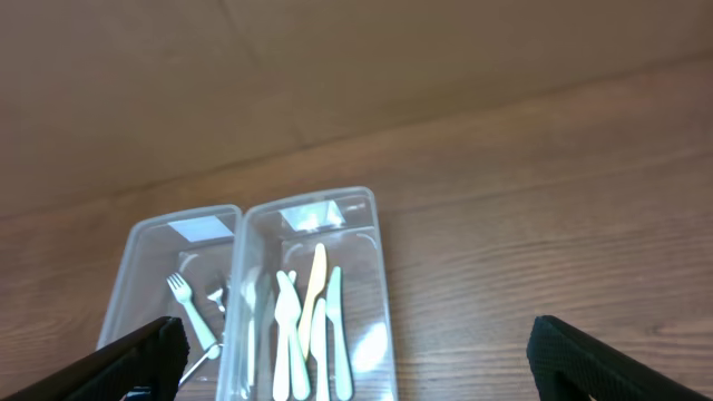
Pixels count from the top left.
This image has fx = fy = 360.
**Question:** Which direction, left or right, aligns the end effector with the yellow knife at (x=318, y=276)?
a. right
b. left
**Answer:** b

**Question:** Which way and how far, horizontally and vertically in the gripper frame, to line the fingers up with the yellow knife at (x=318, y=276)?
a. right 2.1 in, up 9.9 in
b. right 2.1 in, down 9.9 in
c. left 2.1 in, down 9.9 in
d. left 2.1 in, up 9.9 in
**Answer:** c

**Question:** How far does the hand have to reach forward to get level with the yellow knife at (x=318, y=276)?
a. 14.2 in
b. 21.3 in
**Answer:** a

